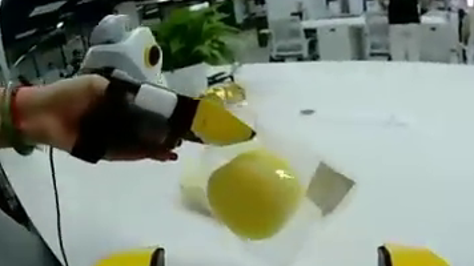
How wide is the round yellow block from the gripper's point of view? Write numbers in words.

seven centimetres

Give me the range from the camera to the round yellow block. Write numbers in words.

twenty-one centimetres

